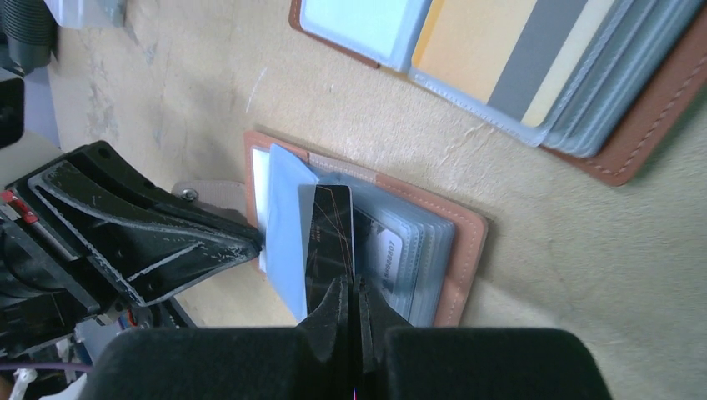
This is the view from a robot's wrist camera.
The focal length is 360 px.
Depth-wise, point (217, 250) exceeds point (418, 145) by 72 mm.
Looking through the camera, point (689, 257) is about 108 mm away.
In this image, the depth of point (48, 135) is roughly 578 mm.
In camera coordinates, point (388, 309) has a depth of 100 mm.
Measured point to point, point (689, 257) and point (48, 135) are 775 mm apart.
